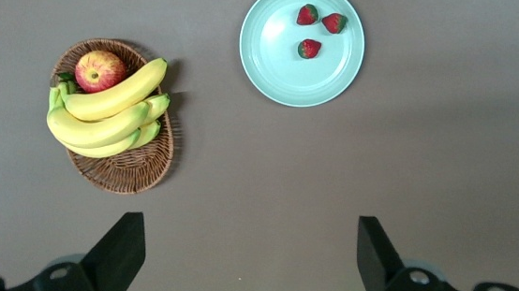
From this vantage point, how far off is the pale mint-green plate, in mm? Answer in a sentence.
The distance between the lens and the pale mint-green plate is 611 mm.
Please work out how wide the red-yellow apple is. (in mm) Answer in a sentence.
The physical width of the red-yellow apple comes out to 76 mm.
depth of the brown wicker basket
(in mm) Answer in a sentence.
The distance from the camera to the brown wicker basket comes out to 670 mm.
